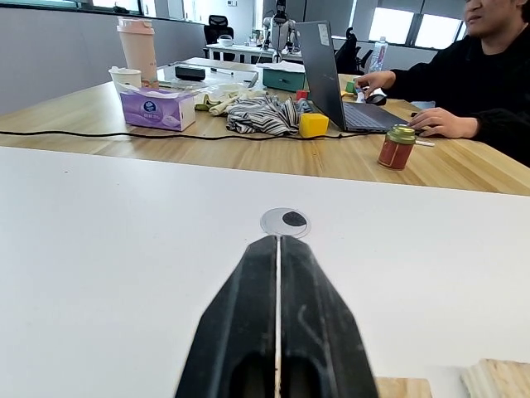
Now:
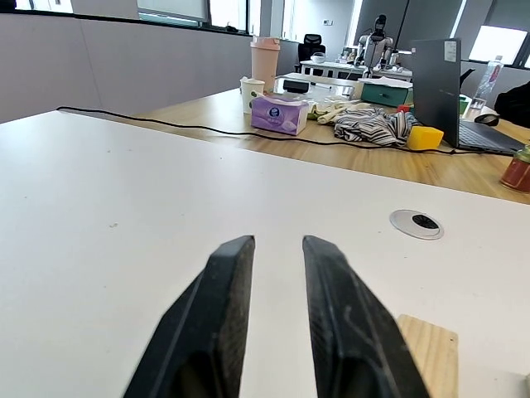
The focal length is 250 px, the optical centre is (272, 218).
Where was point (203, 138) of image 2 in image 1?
[53, 146]
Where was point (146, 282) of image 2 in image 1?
out of view
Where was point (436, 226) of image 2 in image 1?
[305, 222]
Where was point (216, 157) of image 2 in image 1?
[59, 172]
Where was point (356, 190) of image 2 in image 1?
[231, 192]
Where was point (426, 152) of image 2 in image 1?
[316, 139]
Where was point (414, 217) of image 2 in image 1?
[285, 216]
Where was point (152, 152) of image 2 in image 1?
out of view
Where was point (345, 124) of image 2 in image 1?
[236, 115]
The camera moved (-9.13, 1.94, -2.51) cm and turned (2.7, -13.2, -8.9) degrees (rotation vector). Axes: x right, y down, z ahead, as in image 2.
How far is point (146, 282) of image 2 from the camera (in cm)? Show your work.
Same point in image 1: out of view, so can't triangulate
Depth ≈ 20.1 cm
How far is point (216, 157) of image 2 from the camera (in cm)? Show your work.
Same point in image 1: (59, 172)
Lens distortion: small
Corrected for the turn = (59, 172) rotated by (-2.7, 13.2, 8.9) degrees = (151, 166)
Shift in x = 151 - 216 = -65 px
Pixels from centre = 151 - 272 = -121 px
Depth = (focal length · move right - pixels from centre · move ahead) / shift = (250 · (-9.13) - (-121) · (-2.51)) / (-65) = (-2282.5 - 303.71) / (-65) = -2586.21 / (-65) = 39.8 cm
